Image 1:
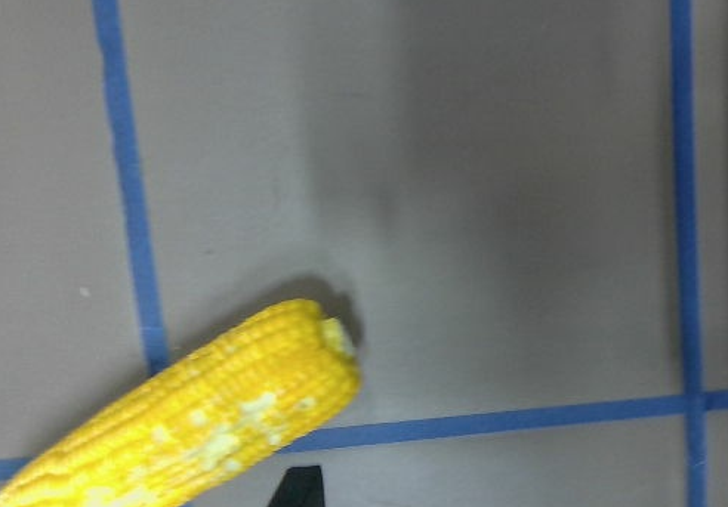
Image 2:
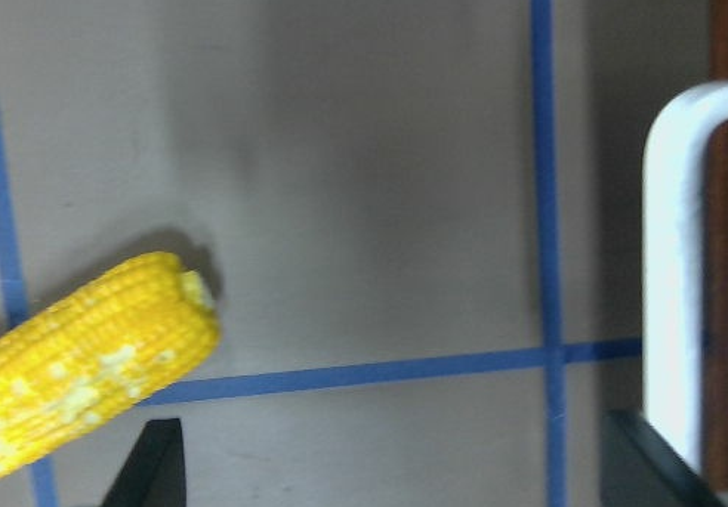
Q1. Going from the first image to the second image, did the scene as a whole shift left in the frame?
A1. yes

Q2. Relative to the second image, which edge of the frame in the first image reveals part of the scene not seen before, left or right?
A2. left

